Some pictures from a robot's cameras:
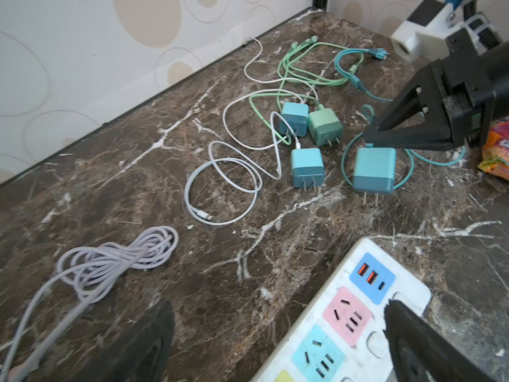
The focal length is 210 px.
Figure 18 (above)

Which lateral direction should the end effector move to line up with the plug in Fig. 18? right
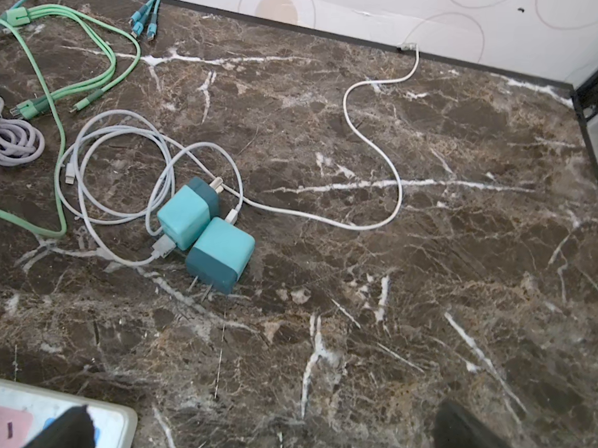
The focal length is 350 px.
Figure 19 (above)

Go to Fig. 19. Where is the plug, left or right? left
